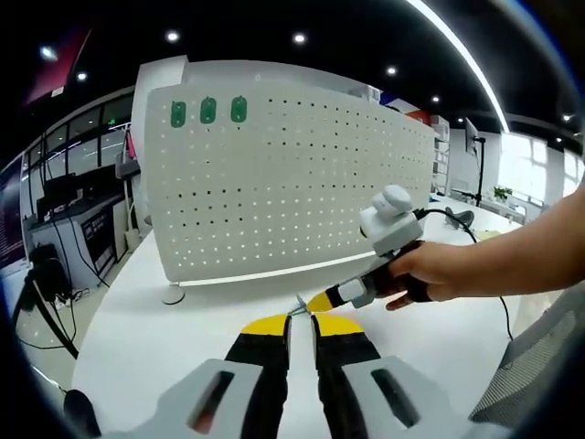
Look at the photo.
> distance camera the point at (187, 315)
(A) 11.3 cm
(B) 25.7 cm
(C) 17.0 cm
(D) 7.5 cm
B
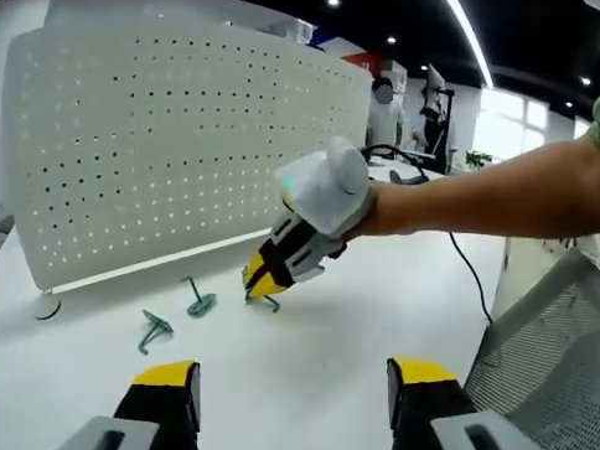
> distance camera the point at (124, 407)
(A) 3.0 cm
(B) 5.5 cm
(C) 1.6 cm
B
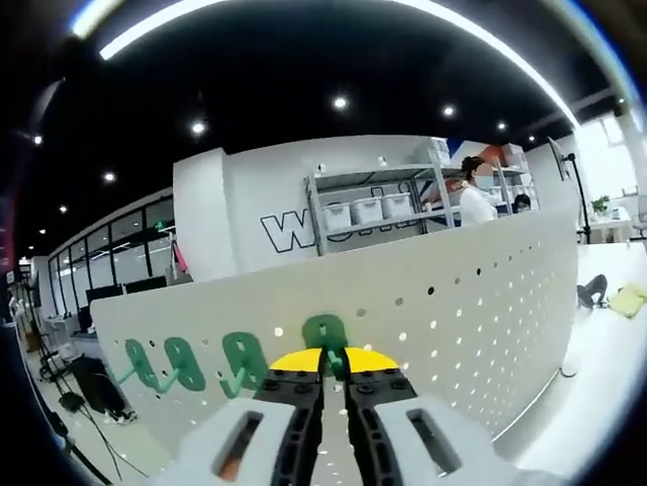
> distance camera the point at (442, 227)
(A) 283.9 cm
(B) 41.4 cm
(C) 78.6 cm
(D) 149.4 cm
A
